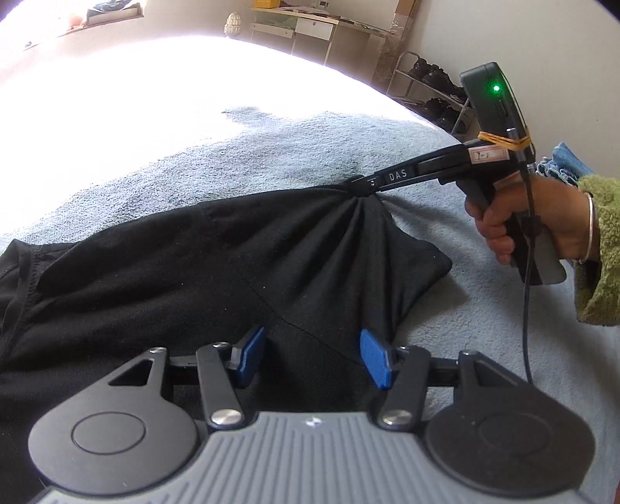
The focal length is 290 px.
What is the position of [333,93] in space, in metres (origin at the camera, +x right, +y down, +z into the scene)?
(0.044, -0.340, 0.497)

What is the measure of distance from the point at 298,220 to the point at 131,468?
0.191m

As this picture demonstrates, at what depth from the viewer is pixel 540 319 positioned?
0.762 feet

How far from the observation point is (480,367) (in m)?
0.078

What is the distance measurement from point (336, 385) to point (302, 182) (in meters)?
0.191

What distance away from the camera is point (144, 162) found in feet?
0.803

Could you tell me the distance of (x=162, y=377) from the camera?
73 mm

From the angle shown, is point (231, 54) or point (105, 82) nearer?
point (105, 82)

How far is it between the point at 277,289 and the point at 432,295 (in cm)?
12.1

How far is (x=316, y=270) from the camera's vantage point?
19.2cm

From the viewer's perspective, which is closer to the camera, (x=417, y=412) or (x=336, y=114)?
(x=417, y=412)

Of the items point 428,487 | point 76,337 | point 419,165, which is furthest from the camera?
point 419,165

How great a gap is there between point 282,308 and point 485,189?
16.5cm

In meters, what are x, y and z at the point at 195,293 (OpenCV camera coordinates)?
(-0.068, 0.015, 0.160)

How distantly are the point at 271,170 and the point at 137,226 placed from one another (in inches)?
5.81

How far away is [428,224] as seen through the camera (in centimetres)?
26.5

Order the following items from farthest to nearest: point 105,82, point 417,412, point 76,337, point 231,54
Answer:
point 231,54 → point 105,82 → point 76,337 → point 417,412

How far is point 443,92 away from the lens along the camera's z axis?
106.6cm

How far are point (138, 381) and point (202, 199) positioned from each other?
0.179 metres

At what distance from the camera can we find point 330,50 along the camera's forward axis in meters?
1.123

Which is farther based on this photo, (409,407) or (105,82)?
(105,82)

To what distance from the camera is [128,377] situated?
0.074 m

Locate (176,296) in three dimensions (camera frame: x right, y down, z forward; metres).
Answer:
(-0.078, 0.017, 0.156)
